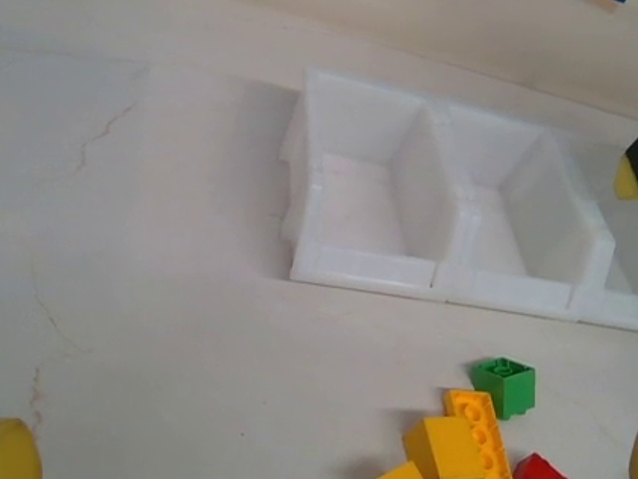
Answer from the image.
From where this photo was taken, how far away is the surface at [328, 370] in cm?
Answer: 39.9 cm
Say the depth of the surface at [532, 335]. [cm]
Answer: 48.2 cm
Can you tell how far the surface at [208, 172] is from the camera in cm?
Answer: 48.1 cm
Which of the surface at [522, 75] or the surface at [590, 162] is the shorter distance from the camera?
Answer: the surface at [590, 162]
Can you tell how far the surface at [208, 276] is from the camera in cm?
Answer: 41.6 cm
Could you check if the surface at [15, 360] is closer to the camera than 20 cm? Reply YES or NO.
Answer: NO
